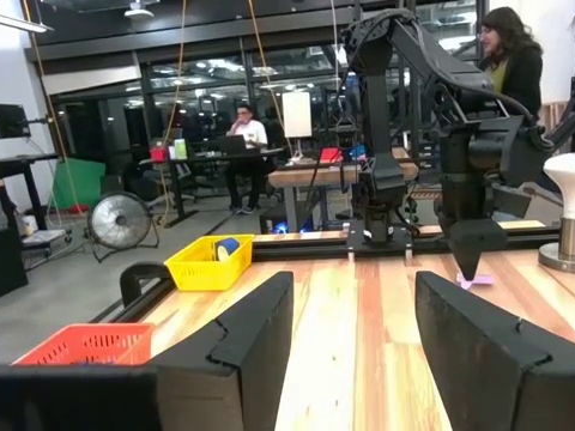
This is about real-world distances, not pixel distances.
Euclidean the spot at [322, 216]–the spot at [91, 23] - 391.5 cm.
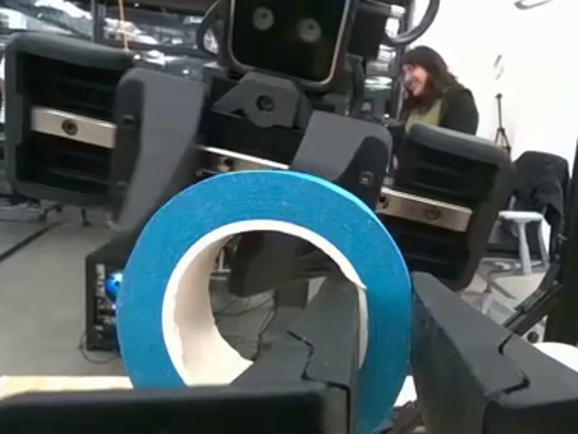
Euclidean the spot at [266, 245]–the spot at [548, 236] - 299.7 cm.
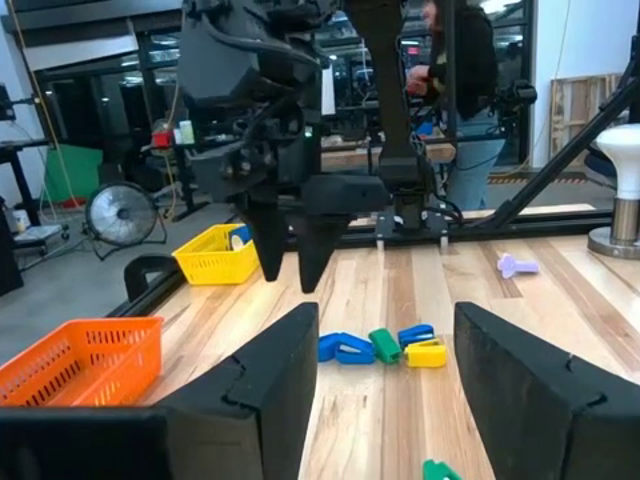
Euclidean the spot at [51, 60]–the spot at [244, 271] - 537.5 cm.
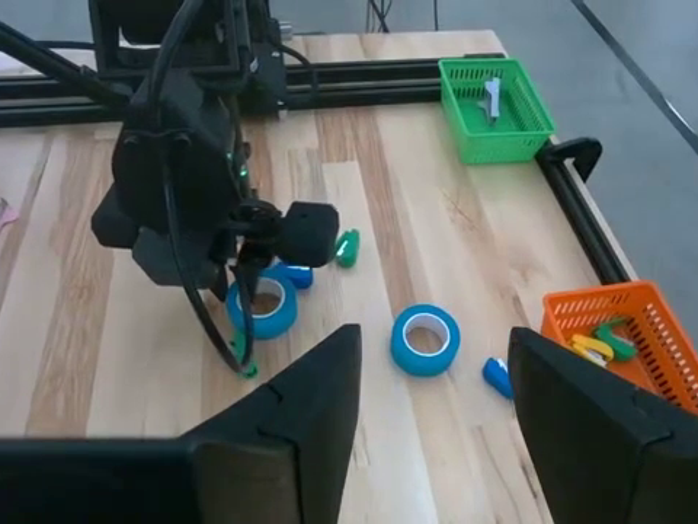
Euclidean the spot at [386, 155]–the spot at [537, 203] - 19.2 cm.
